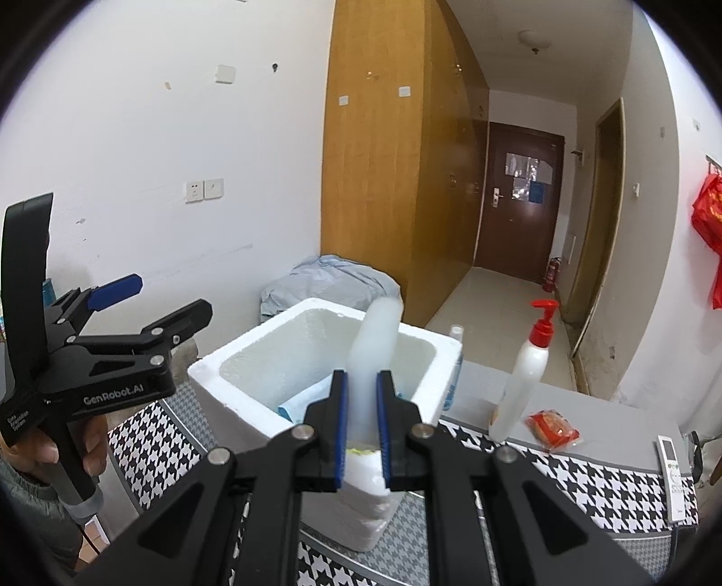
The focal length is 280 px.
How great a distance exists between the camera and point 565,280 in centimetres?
243.0

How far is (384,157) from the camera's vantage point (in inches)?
49.39

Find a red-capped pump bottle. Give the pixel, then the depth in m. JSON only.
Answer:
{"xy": [524, 374], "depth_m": 0.272}

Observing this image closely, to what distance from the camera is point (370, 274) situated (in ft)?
4.765

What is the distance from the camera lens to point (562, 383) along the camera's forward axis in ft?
4.705

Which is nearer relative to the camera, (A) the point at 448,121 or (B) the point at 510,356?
(A) the point at 448,121

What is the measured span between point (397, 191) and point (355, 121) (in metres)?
0.472

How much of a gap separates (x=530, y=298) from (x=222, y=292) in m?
2.971

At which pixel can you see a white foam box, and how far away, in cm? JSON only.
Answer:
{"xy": [253, 383], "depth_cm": 24.1}

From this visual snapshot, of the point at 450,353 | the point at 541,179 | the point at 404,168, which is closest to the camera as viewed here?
the point at 450,353

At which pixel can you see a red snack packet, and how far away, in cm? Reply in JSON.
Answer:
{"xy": [553, 428], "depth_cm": 29.6}

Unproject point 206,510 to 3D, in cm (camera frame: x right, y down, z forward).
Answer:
(-3.5, 4.6, 4.3)

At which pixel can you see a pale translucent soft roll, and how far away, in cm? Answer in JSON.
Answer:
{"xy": [375, 343], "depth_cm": 14.6}

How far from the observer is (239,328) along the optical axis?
4.266ft

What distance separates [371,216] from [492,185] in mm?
2580

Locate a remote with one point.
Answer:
[673, 469]

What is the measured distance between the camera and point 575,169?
2.328 metres

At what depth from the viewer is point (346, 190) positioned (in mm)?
1442

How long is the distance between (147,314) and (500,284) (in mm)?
3370

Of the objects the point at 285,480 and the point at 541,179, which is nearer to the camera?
the point at 285,480

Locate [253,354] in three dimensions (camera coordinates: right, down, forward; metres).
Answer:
(-0.097, 0.044, 0.235)

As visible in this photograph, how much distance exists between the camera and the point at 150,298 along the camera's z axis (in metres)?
0.840

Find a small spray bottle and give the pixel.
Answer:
(453, 387)
